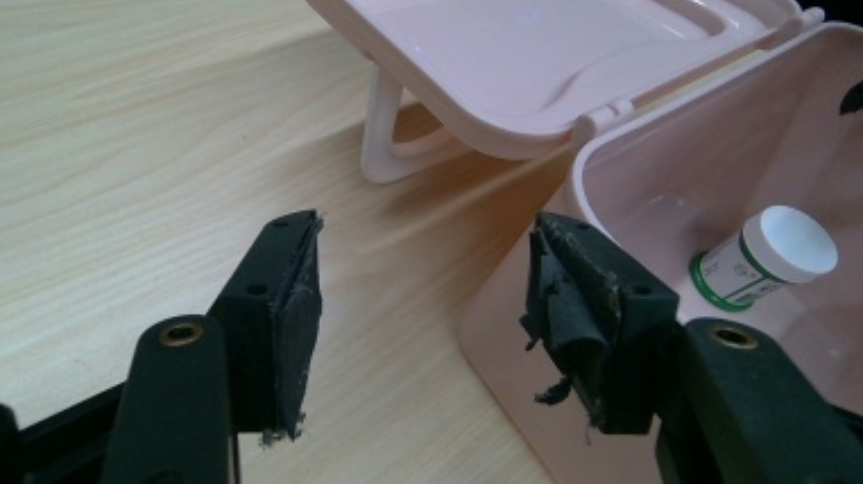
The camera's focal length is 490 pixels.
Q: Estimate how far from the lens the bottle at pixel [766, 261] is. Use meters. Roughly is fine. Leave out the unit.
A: 0.25
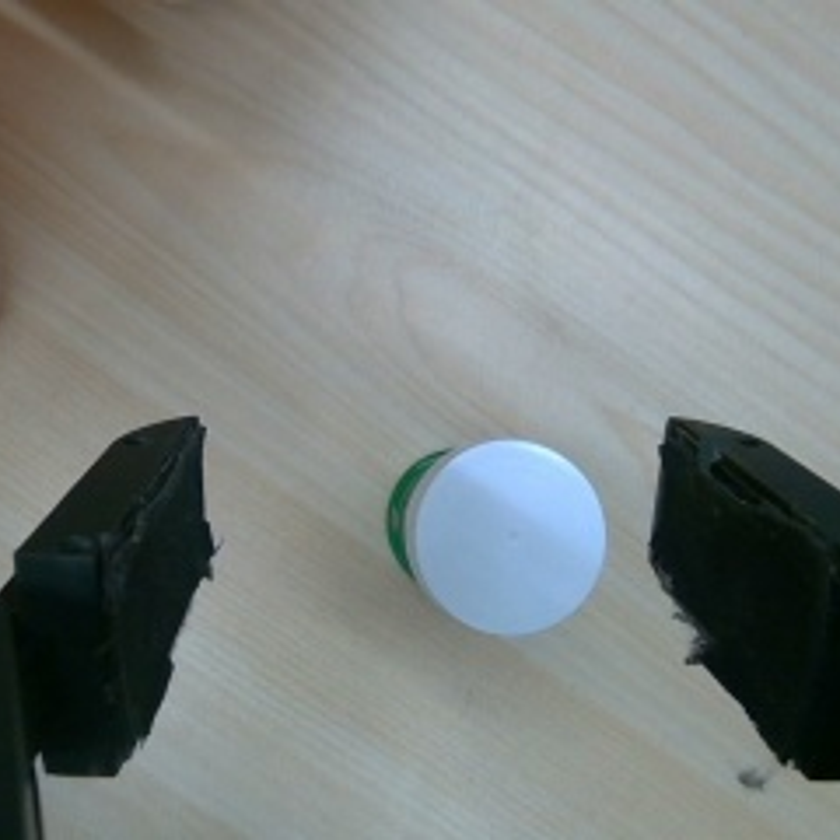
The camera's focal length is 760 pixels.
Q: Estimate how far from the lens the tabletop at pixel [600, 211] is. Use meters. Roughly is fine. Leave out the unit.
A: 0.22
